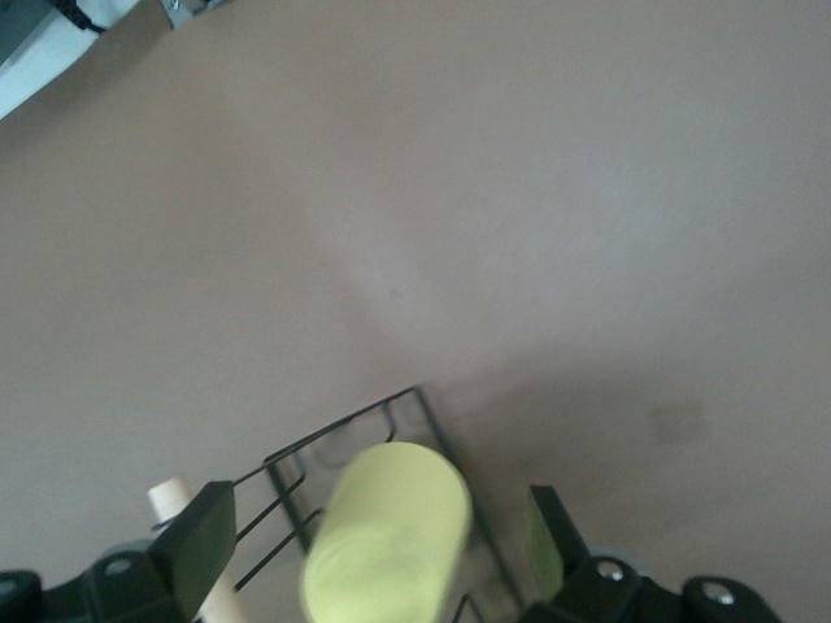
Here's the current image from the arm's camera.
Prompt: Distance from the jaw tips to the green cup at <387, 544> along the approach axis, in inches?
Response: 0.7 in.

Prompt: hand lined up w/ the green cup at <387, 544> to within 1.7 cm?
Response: No.

